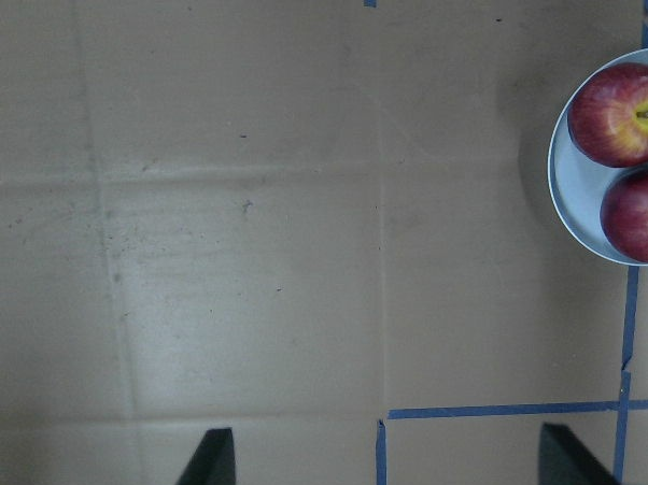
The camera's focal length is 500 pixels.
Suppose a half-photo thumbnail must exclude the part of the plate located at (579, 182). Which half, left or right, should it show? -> left
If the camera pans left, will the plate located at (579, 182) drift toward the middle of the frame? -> no
